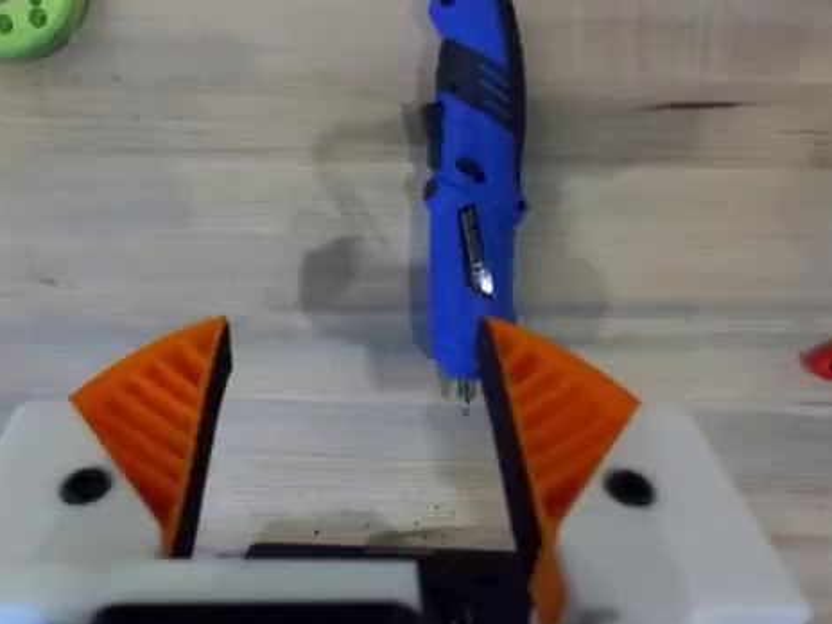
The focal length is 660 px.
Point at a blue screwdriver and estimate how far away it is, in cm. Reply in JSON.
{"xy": [474, 115], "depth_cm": 33.4}
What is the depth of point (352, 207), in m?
0.382
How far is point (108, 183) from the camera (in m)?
0.384
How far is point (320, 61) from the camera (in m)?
0.366
